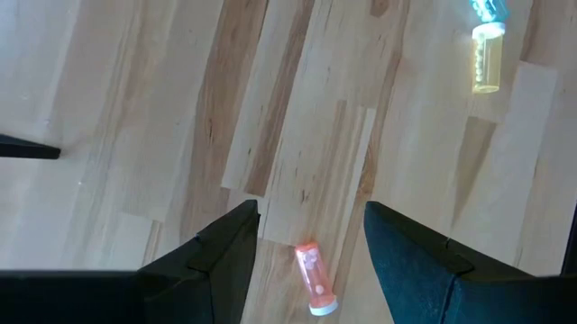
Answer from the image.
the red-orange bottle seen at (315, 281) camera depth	287mm
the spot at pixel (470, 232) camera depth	298mm
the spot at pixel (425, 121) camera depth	297mm
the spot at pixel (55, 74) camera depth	282mm
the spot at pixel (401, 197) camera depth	295mm
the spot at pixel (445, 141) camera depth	298mm
